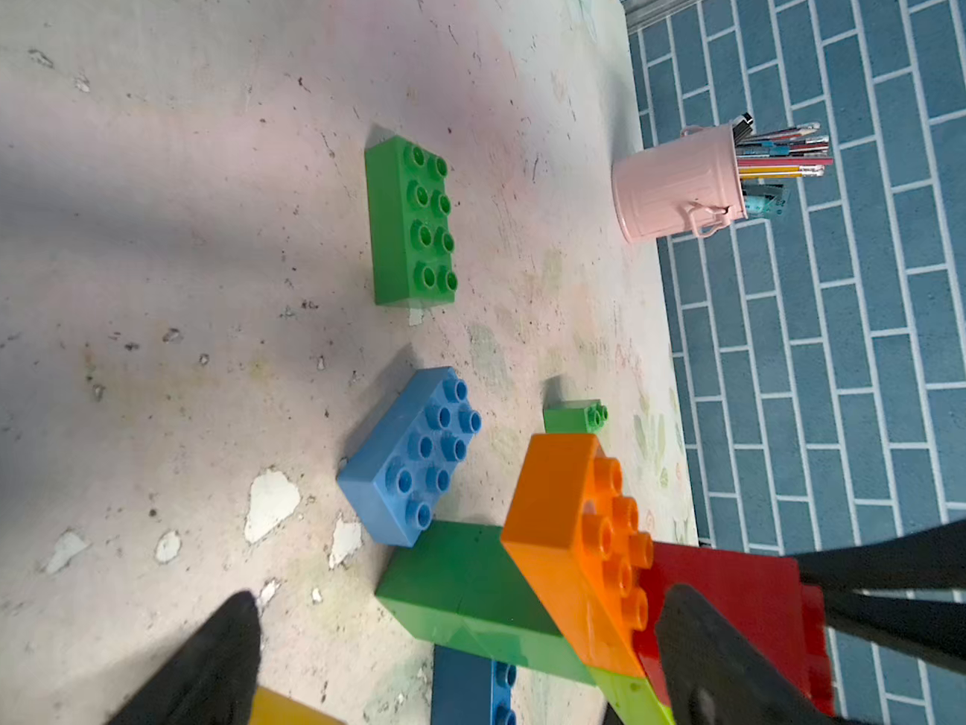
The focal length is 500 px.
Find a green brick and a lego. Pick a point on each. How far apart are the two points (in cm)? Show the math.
Green brick: at (415, 279), depth: about 20.2 cm
Lego: at (395, 477), depth: about 17.3 cm
Gap in the image plane: about 6.5 cm
Depth gap = 20.2 - 17.3 = 2.9 cm
Total distance = sqrt(gap in the image plane^2 + depth gap^2) = sqrt(6.5^2 + 2.9^2) = 7.1 cm
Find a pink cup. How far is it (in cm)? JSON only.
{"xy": [678, 182], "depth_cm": 49.5}
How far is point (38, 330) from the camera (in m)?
0.12
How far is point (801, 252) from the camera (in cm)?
65.0
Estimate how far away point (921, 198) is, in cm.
58.5
